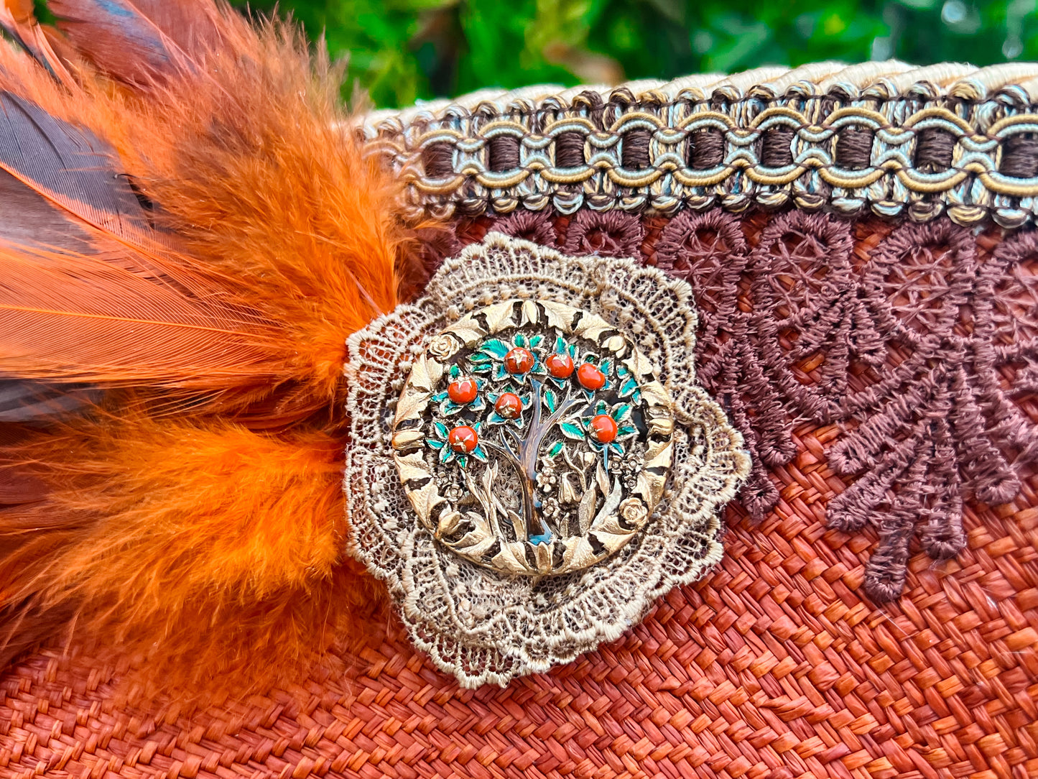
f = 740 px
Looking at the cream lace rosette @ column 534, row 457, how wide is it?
2.1 inches.
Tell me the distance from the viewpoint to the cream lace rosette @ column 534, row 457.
3.9 inches.
